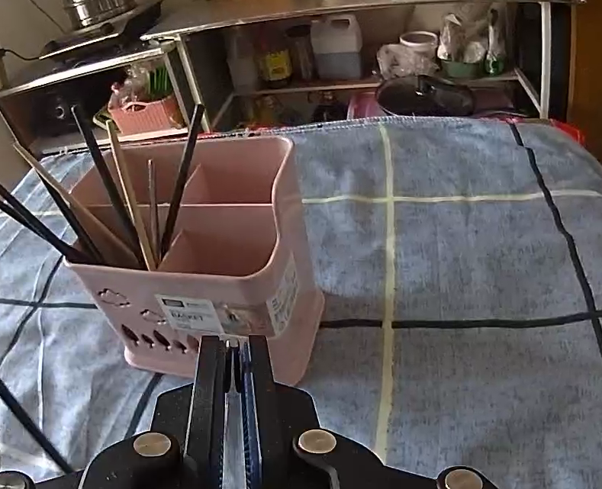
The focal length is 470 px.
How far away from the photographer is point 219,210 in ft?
0.922

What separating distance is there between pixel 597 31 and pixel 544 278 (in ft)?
3.835

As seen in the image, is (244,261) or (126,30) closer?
(244,261)

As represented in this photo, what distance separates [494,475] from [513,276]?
0.166m

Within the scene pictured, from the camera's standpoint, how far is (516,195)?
0.429m

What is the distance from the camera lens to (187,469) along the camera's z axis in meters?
0.075

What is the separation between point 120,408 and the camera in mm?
314

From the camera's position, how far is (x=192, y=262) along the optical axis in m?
0.307

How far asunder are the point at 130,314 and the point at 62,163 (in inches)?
18.30

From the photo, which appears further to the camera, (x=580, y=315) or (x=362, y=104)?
(x=362, y=104)

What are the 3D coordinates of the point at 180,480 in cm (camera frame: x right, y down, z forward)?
(-2.0, 4.2, 7.3)

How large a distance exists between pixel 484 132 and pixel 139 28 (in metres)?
1.240

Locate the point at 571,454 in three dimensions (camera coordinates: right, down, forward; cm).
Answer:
(17.1, 12.6, 23.3)

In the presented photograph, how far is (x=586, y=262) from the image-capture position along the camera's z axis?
34.2cm

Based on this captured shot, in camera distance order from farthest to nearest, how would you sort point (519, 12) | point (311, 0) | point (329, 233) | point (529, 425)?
point (519, 12) → point (311, 0) → point (329, 233) → point (529, 425)

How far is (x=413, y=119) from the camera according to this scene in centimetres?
54.8

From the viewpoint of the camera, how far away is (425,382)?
298mm

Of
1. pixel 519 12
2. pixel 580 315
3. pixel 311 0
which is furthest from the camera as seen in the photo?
pixel 519 12

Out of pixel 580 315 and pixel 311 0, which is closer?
pixel 580 315

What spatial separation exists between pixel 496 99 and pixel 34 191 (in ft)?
4.337

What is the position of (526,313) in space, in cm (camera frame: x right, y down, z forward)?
(17.1, 5.1, 32.3)

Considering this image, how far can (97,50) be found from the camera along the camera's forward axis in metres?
1.242

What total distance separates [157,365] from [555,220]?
1.214 feet
